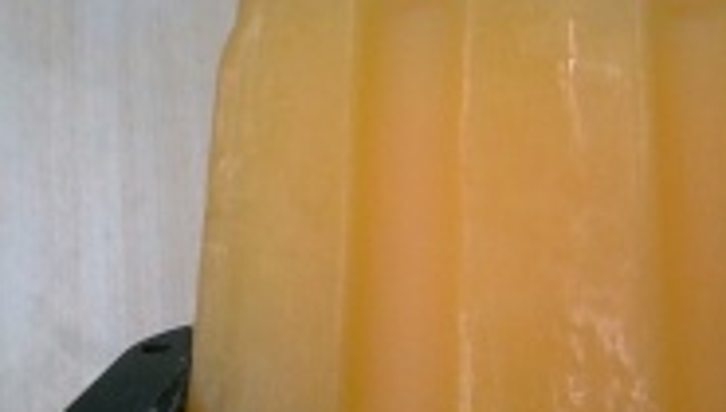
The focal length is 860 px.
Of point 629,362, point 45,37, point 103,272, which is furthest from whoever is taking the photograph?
point 45,37

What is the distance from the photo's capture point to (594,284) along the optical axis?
0.249 ft

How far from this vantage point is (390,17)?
0.293 feet

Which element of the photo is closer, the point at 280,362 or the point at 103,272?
the point at 280,362

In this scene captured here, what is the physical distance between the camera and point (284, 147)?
0.08m

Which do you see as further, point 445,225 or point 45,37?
point 45,37

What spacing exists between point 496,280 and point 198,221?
158 mm

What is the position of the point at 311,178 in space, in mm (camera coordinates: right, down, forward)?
(-5, -2, 83)

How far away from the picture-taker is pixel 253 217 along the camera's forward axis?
0.08 m

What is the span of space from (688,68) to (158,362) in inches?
2.38

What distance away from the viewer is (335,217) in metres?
0.08

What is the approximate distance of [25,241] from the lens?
0.23m

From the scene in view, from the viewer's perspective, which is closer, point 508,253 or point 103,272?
point 508,253

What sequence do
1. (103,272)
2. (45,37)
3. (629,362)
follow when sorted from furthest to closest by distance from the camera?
(45,37), (103,272), (629,362)

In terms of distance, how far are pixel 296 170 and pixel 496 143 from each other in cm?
1.9

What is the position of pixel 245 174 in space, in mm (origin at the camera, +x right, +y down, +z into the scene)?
(-11, -3, 84)

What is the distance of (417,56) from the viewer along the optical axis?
8.7cm

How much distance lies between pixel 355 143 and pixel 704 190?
1.34 inches

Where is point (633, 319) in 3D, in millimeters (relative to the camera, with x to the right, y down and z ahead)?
(25, 10, 75)

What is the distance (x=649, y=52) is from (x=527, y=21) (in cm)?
1.2

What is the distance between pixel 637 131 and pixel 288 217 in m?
0.03

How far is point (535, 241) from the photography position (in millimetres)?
78

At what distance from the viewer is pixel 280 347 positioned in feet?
0.26
